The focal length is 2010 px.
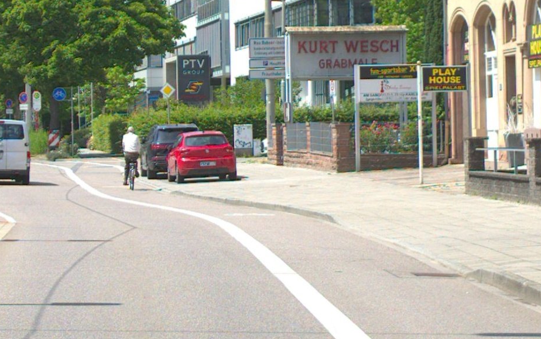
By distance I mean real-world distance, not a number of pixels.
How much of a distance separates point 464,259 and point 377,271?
6.62ft

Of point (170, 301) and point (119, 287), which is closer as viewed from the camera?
point (170, 301)

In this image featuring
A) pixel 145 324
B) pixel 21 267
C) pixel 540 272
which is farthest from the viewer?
pixel 21 267

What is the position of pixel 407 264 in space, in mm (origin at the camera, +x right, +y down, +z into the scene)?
(1492, 1026, 21899)

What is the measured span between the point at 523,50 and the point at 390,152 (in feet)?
25.9

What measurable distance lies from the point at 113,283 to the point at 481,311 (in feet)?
13.0

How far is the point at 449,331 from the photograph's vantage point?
1477 cm

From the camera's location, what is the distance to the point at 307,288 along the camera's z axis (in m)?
18.5

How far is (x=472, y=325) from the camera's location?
50.1ft

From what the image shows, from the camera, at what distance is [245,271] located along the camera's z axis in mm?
20613

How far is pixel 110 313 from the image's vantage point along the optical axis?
16.0m

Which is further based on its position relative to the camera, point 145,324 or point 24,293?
point 24,293

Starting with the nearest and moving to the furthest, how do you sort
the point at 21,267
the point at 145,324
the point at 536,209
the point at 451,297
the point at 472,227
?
the point at 145,324
the point at 451,297
the point at 21,267
the point at 472,227
the point at 536,209

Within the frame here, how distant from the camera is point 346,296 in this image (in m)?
17.8

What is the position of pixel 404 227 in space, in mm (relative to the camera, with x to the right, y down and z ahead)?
(1956, 833, 29279)

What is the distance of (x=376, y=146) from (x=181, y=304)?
38.1m

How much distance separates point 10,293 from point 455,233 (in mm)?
10218

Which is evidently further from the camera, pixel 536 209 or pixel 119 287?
pixel 536 209

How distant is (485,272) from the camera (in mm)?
20657

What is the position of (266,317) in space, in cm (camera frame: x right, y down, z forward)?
(-3, 115, 1575)

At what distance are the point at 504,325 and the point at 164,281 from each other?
4.78m

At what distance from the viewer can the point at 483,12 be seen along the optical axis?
5263 centimetres

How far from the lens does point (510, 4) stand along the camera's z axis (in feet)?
160
